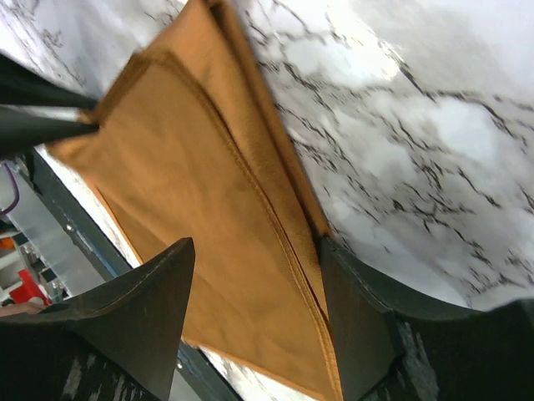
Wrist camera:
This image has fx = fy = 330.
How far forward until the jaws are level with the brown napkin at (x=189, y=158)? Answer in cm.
5.5 centimetres
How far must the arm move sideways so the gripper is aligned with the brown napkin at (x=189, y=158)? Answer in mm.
Left 38 millimetres
